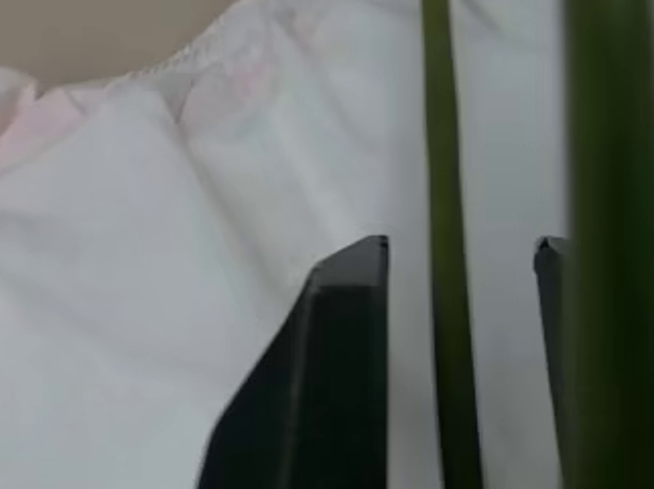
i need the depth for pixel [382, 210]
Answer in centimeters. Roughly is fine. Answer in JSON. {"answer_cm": 18}
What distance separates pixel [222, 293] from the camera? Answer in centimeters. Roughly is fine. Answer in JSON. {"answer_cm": 18}
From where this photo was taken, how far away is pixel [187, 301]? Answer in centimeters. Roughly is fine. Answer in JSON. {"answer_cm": 18}
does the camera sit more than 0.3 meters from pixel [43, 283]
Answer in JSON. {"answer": false}
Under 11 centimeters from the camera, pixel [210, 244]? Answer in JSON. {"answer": false}
